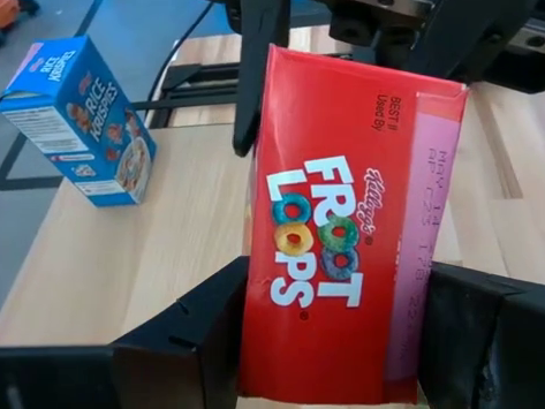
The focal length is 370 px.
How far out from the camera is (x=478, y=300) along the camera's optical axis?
0.208ft

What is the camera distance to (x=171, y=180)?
1.139 ft

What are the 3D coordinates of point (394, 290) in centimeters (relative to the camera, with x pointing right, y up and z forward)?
(2.6, -1.8, 7.8)

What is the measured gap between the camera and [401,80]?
0.078 m

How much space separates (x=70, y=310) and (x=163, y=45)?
241.2cm

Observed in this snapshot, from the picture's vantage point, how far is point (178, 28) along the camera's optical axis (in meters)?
2.469

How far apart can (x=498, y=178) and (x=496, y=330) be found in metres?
0.480

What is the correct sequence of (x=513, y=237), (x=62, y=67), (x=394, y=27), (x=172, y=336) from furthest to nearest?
(x=513, y=237) → (x=62, y=67) → (x=394, y=27) → (x=172, y=336)

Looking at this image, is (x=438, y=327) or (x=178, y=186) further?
(x=178, y=186)

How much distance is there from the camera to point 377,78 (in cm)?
7.8

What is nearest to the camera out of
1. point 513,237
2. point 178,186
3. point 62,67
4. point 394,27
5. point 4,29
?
point 394,27

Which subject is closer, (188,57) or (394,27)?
(394,27)

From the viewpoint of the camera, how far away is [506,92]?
54.2cm

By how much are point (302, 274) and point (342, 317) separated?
12 mm

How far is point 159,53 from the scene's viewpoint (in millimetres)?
2324

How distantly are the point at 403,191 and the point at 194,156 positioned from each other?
0.994 feet

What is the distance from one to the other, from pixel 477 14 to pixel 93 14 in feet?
10.899

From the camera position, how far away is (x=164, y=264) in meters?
0.297

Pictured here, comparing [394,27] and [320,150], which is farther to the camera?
[394,27]

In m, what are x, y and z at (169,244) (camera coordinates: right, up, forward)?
(-0.083, -0.033, 0.306)

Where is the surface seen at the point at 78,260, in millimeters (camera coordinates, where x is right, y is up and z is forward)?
(-160, -47, 312)

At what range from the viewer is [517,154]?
18.78 inches

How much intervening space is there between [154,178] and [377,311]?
1.009 feet
